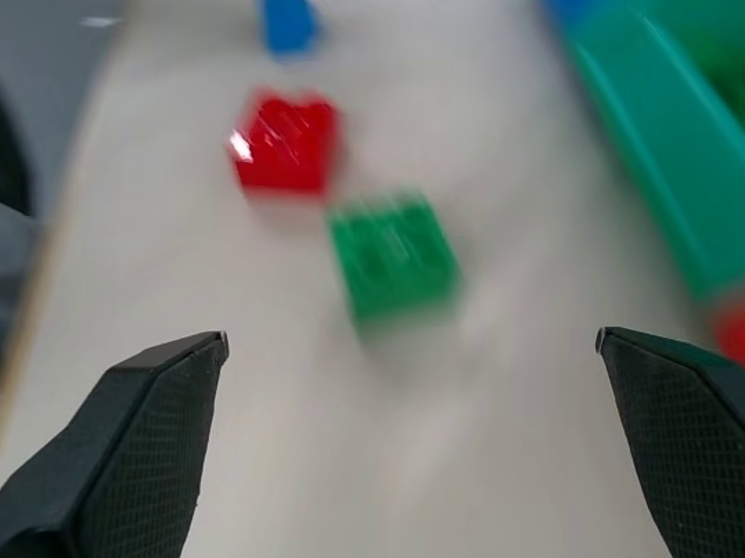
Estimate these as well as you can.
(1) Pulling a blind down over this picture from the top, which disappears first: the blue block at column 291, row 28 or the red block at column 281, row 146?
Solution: the blue block
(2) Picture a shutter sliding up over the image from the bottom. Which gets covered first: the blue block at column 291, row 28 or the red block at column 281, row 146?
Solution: the red block
